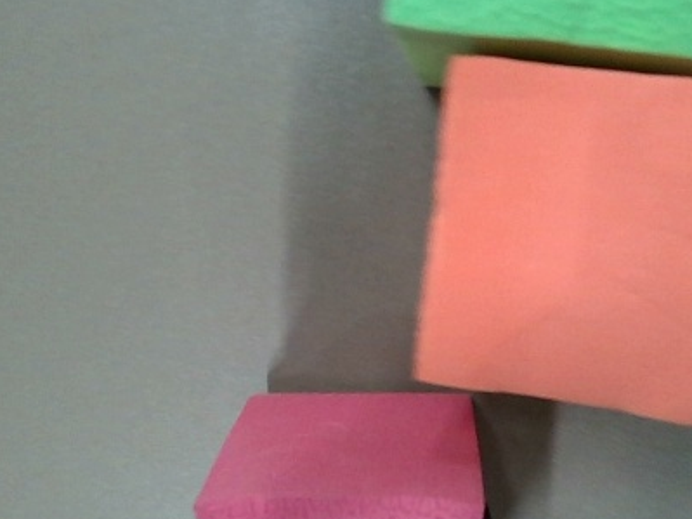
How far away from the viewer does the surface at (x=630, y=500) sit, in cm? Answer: 17.5 cm.
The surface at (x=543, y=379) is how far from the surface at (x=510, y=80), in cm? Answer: 5.2 cm.
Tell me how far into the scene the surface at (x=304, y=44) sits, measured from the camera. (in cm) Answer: 17.6 cm.
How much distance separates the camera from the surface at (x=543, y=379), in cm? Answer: 11.6 cm.
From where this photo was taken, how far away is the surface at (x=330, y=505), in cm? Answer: 12.5 cm.
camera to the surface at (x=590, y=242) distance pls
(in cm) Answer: 11.3 cm.
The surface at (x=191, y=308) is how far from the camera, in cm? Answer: 19.1 cm.
